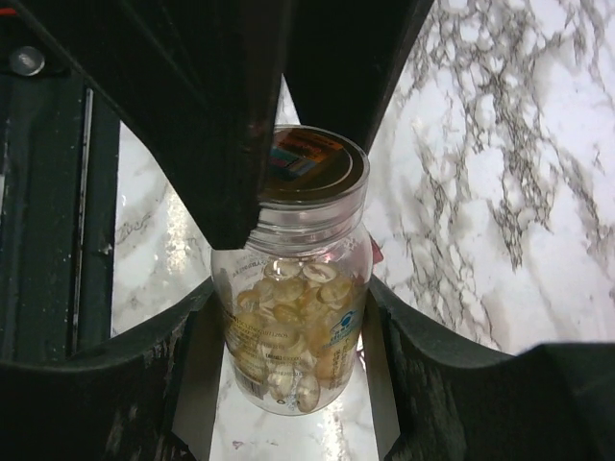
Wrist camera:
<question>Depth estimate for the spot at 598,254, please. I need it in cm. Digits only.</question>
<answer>37.4</answer>
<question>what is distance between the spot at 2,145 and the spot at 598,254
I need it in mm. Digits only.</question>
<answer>581</answer>
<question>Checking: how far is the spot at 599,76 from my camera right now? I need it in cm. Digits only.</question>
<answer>40.8</answer>
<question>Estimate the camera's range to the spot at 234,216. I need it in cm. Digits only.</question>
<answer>8.0</answer>
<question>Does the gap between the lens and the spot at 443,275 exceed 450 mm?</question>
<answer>no</answer>
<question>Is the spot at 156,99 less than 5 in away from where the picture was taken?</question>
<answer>yes</answer>
